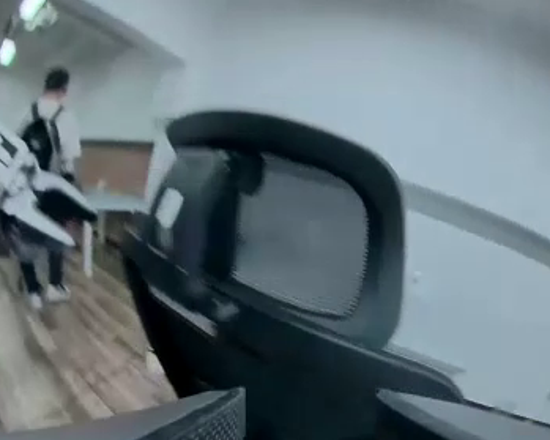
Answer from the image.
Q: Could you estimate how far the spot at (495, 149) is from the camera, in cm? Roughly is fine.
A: It's roughly 113 cm from the lens.
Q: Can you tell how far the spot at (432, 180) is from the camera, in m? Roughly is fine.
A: 1.30 m from the camera.
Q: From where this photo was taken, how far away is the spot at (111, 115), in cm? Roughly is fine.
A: 293 cm from the camera.
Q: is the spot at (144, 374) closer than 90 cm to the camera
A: No.
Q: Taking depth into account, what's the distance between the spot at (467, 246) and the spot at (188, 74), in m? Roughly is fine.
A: Best guess: 2.61 m.
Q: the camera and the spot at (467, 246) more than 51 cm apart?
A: Yes.
